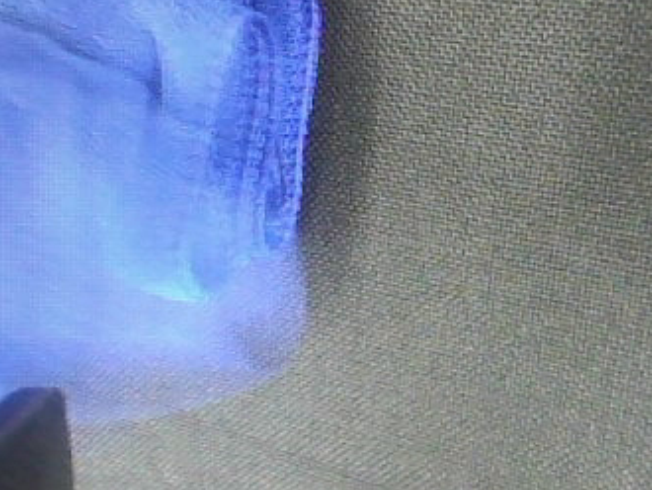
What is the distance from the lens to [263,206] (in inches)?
9.32

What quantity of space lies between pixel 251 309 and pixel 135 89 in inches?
2.64

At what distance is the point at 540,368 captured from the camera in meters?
0.236

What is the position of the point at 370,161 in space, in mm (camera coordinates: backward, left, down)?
(-241, -11, -21)

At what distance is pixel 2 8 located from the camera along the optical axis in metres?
0.248

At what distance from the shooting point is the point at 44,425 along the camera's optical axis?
113mm

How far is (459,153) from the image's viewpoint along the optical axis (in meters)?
0.230

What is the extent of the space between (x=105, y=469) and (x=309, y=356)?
0.278 feet

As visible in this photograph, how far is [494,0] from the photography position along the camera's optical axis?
216mm

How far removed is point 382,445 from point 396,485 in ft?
0.036

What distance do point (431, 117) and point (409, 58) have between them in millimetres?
15

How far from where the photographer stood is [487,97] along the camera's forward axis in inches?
8.79

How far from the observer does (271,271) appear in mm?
263

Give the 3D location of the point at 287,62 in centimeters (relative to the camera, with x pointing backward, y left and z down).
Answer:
(-23.2, 0.9, -4.3)

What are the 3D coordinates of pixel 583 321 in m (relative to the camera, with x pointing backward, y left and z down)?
(-0.228, -0.060, 0.018)

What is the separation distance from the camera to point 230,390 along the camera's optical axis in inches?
10.98

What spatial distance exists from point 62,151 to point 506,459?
5.28 inches

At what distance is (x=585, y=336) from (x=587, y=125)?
1.96 inches
